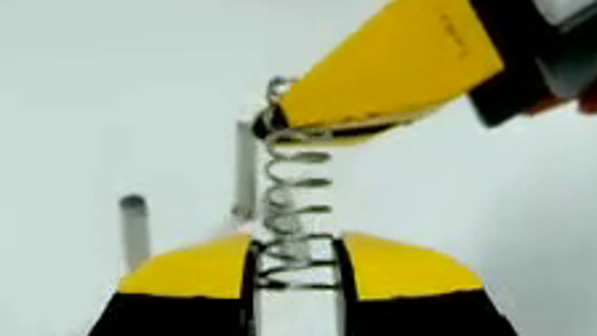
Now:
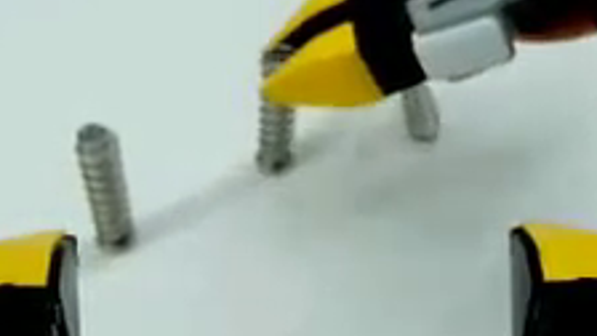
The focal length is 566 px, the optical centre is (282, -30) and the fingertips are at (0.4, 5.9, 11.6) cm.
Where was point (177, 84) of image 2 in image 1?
[38, 226]
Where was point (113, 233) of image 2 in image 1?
out of view
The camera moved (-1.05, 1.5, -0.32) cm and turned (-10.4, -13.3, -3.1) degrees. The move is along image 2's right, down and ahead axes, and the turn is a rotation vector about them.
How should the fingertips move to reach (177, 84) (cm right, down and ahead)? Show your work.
Same point in image 1: (38, 226)
Lens distortion: too large to triangulate
Estimated depth ≈ 30.8 cm
Right of the camera ≈ -5.9 cm
Down from the camera ≈ 6.4 cm
From the fingertips = (right, down, depth) - fingertips = (-5.9, 6.4, 30.8) - (0.4, 5.9, 11.6) = (-6.3, 0.5, 19.2) cm
Between the fingers? no
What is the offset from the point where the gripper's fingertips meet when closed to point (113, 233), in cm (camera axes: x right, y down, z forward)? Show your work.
Same point in image 1: out of view, so can't triangulate
Estimated depth ≈ 19.5 cm
Right of the camera ≈ -6.6 cm
Down from the camera ≈ 10.2 cm
From the fingertips = (right, down, depth) - fingertips = (-6.6, 10.2, 19.5) - (0.4, 5.9, 11.6) = (-7.0, 4.3, 7.9) cm
Between the fingers? no
